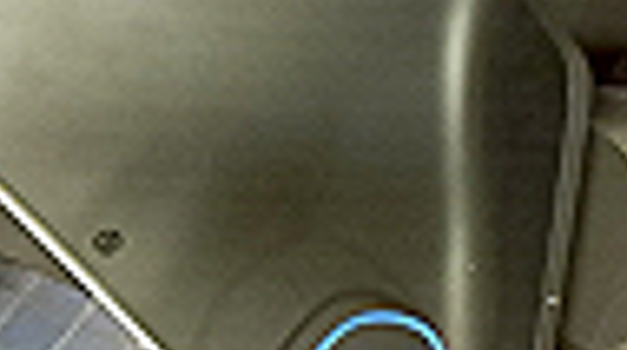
Need depth of the spot at (432, 42) from the camera. Measure in centimetres.
=> 24.5 cm
At what distance from the camera does the spot at (346, 260) appear in centimetres?
=> 24.8 cm
distance from camera to the spot at (29, 201) in centimetres?
=> 20.8 cm
delta depth the spot at (9, 280) vs the spot at (42, 247) in centimetres?
=> 29.9 cm
distance from camera to the spot at (478, 241) in centimetres?
=> 25.6 cm
Could you tell me how far apart the spot at (432, 42) and the spot at (287, 36) really are in centimetres?
=> 6.1 cm
the depth at the spot at (287, 36) in centimetres?
=> 22.8 cm
Can you measure the spot at (346, 260) to the spot at (9, 280) in centimetres?
=> 38.0 cm
